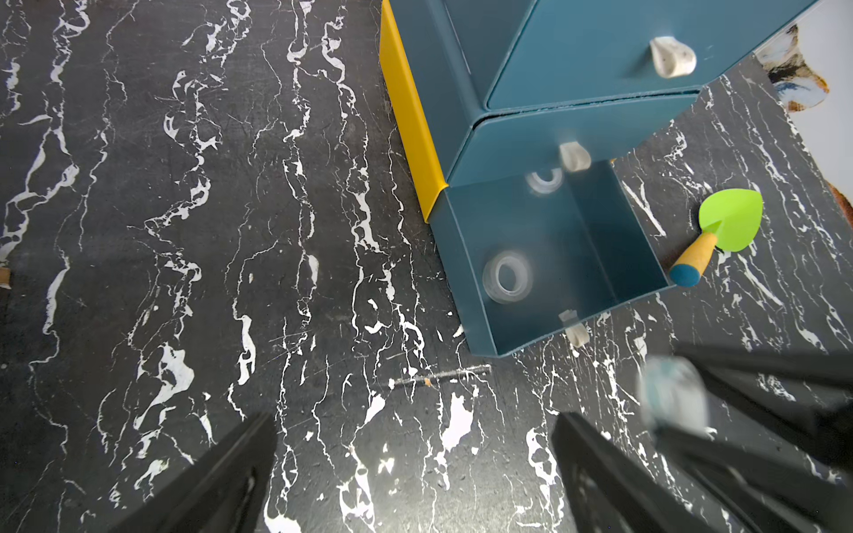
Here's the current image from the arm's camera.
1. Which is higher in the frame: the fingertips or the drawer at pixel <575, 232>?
the drawer at pixel <575, 232>
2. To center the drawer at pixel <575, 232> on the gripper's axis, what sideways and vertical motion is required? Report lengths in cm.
right by 18.1cm; down by 3.9cm
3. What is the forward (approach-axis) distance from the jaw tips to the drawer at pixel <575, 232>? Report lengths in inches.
10.0in
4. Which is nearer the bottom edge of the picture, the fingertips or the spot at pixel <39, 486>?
the spot at pixel <39, 486>
